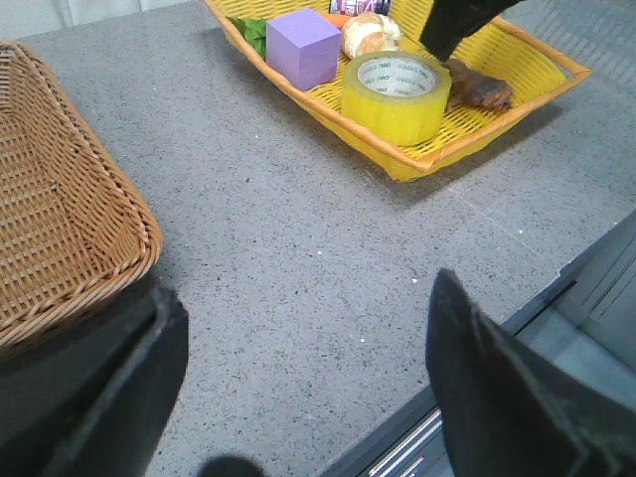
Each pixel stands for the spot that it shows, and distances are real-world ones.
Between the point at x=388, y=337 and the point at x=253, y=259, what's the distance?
~12.3 centimetres
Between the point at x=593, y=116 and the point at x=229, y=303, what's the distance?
~47.8 centimetres
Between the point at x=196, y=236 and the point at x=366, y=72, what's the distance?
~25.7 centimetres
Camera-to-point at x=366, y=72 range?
~52.4 centimetres
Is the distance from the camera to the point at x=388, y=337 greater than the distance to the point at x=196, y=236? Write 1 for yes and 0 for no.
0
